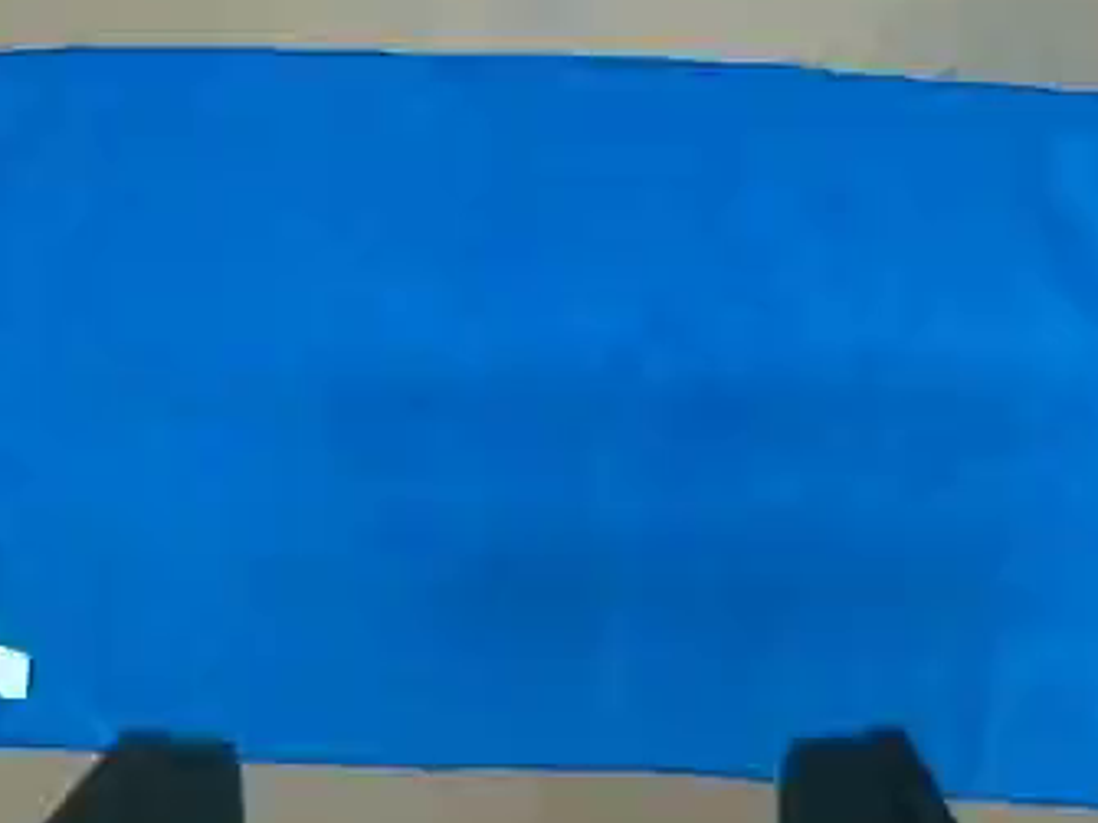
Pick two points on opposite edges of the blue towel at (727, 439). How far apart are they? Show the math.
True size ≈ 34.1 cm
Endpoints: (706, 773), (751, 66)
Apparent size = sqrt((751 - 706)^2 + (773 - 66)^2) = 708 px
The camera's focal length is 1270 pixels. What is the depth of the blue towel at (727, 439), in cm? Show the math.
Depth = focal length * true size / apparent size = 1270 * 34.1 / 708 = 61.2 cm
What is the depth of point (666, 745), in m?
0.624
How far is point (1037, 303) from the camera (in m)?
0.585
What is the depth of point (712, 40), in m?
0.574
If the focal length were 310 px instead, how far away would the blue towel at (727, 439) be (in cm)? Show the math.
Depth = focal length * true size / apparent size = 310 * 34.1 / 708 = 14.9 cm
